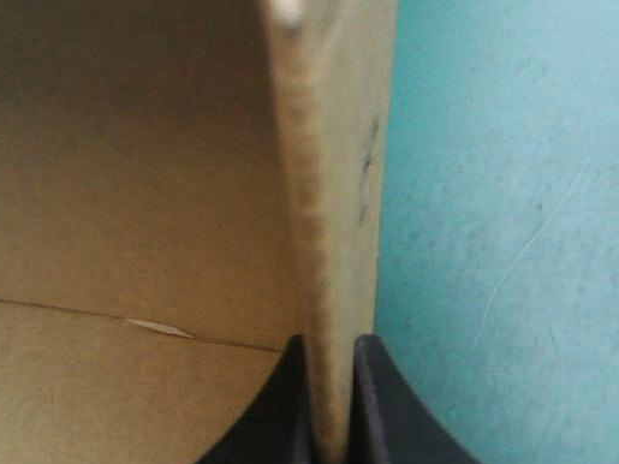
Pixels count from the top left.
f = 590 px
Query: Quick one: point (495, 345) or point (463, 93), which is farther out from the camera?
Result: point (463, 93)
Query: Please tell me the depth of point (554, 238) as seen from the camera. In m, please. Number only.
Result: 0.235
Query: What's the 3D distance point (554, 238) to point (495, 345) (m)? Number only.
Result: 0.050
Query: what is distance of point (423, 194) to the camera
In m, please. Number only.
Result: 0.259
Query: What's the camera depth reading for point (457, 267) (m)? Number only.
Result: 0.242
